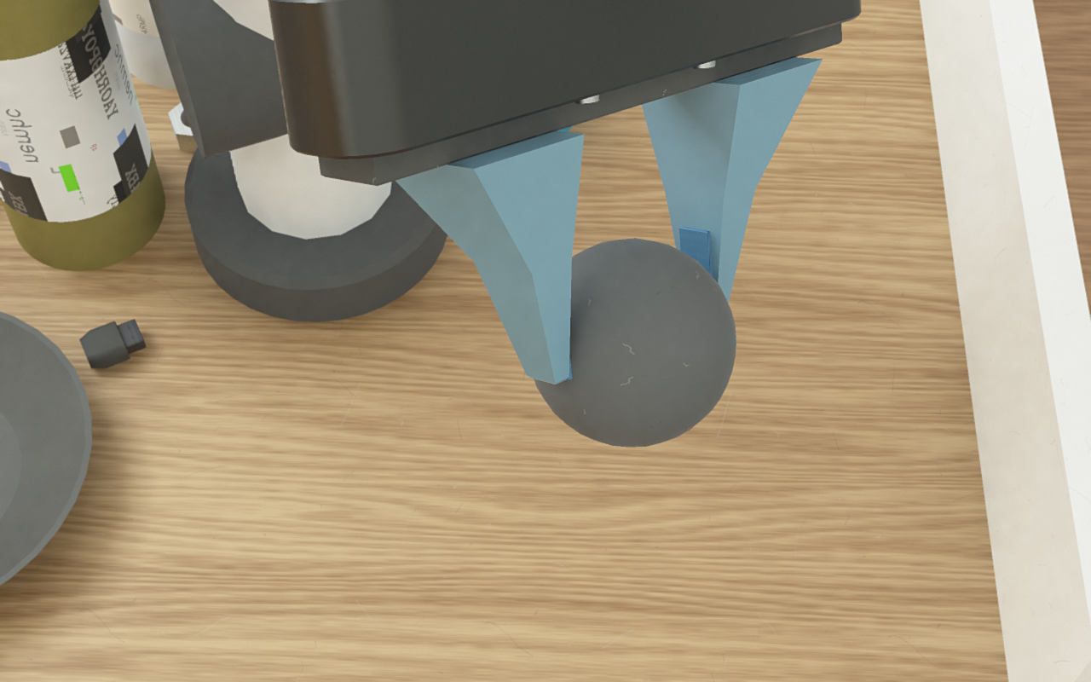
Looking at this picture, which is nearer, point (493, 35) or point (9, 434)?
point (493, 35)

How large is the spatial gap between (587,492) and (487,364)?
8.2 cm

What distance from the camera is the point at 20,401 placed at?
0.76m

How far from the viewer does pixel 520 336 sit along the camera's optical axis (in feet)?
1.08

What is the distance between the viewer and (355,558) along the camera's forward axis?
0.73m

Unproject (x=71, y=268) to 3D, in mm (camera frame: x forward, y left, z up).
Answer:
(808, 232, 35)

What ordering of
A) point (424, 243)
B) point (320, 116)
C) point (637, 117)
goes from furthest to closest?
point (637, 117) → point (424, 243) → point (320, 116)

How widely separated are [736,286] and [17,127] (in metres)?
0.34

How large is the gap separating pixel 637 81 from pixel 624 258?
0.04 meters

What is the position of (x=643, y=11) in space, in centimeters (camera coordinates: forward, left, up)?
(31.4, -1.9, 6.3)

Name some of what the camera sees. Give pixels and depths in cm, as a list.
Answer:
- ball (643, 344): 32.7 cm

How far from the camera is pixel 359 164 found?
285 mm

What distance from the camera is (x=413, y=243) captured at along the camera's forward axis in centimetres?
78.0

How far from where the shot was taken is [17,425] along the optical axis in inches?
29.75

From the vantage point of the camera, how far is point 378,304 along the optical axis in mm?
792

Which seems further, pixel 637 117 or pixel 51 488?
pixel 637 117

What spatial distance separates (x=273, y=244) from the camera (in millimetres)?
777

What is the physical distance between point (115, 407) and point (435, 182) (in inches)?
19.72
